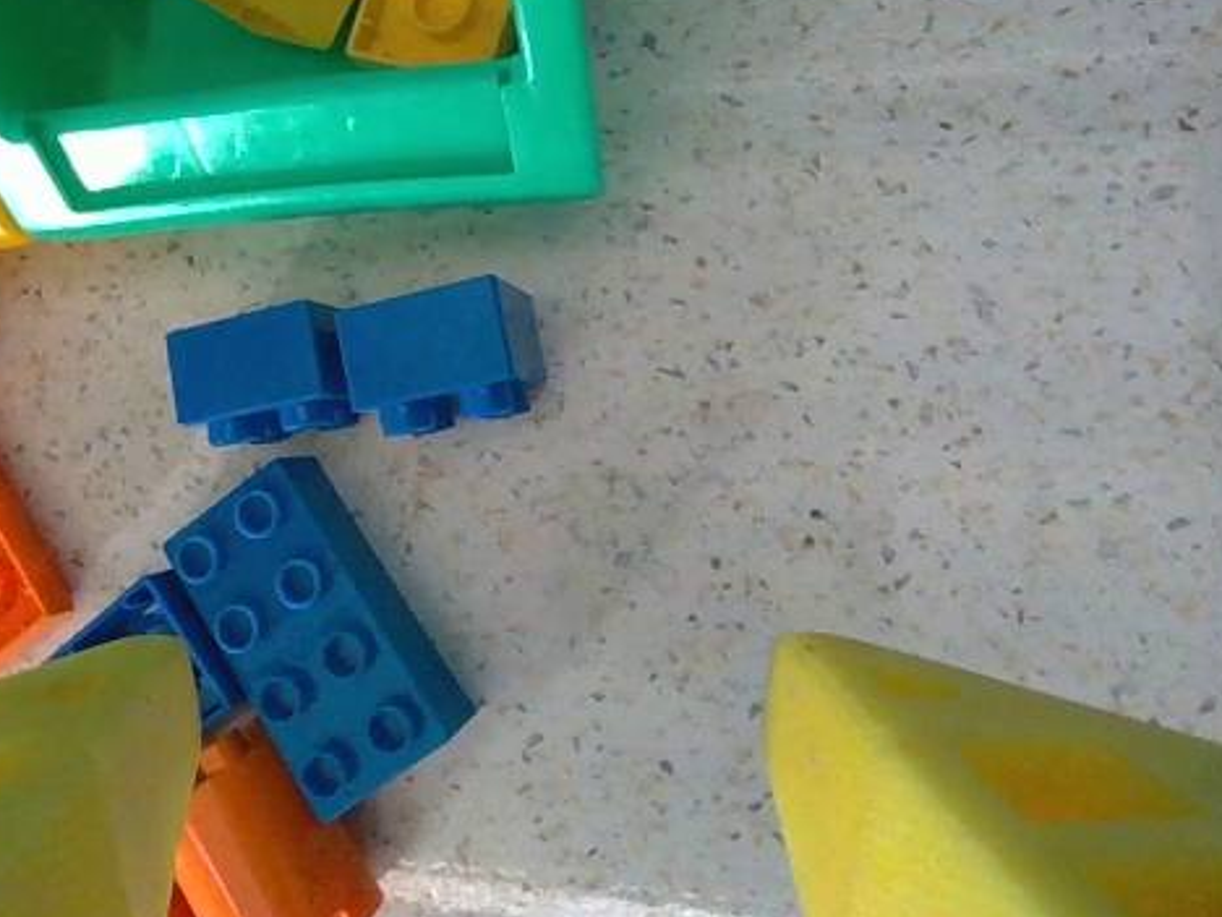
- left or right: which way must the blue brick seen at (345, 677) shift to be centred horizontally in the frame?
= right
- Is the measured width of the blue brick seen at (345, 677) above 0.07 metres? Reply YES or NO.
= NO
